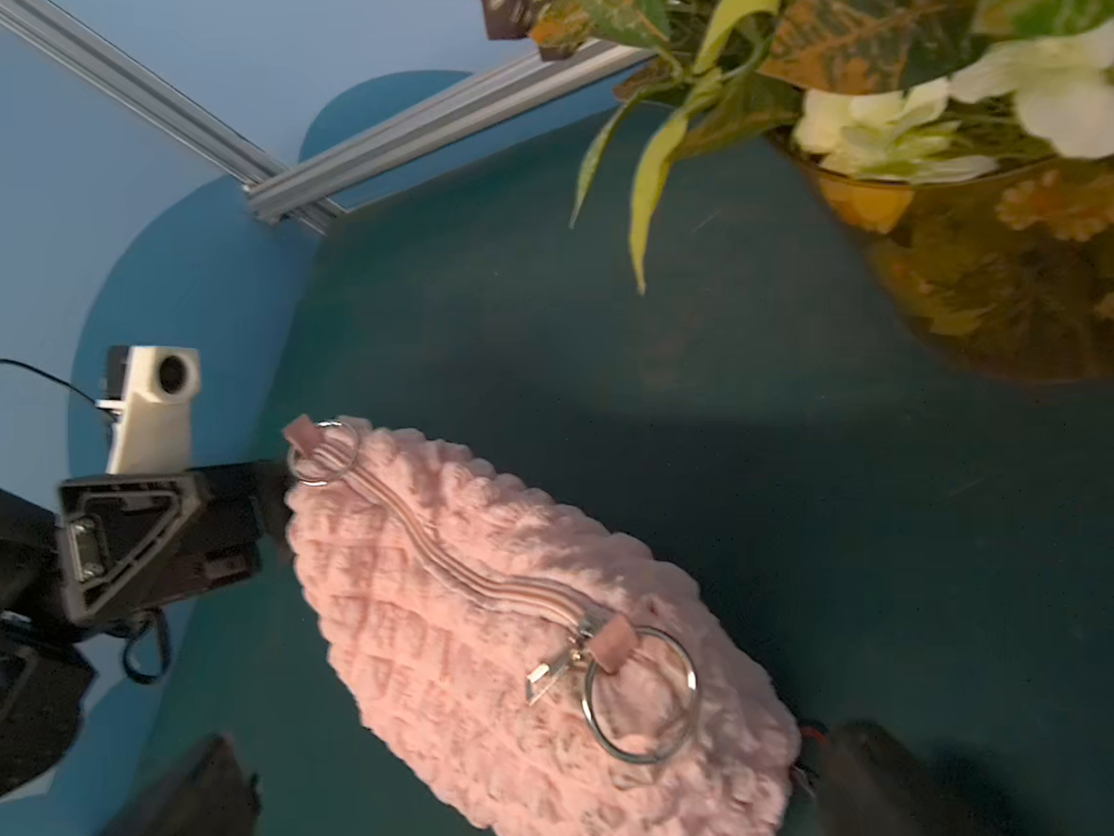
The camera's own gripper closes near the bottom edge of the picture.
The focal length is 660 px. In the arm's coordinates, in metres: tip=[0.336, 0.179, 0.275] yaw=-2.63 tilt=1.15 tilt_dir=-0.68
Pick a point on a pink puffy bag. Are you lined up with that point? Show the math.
Pink puffy bag: pixel (539, 665)
Where the gripper would land, going straight down: (930, 827)
Gap right in the image ≈ -0.105 m
Gap up in the image ≈ 0.052 m
Image right, in the arm's axes = (cos(yaw), sin(yaw)) = (cos(-2.63), sin(-2.63)) = (-0.872, -0.490)
Image up, in the arm's axes = (-sin(yaw), cos(yaw)) = (0.490, -0.872)
Move = gap right * image right + gap up * image up = -0.105 * (-0.872, -0.490) + 0.052 * (0.490, -0.872) = (0.117, 0.006) m
New position = tip + move = (0.336, 0.179) + (0.117, 0.006) = (0.453, 0.185) m
Distance to move = sqrt(0.117^2 + 0.006^2) = 0.117 m
Lined up (within 0.02 m)? 0.117 >= 0.02, so no
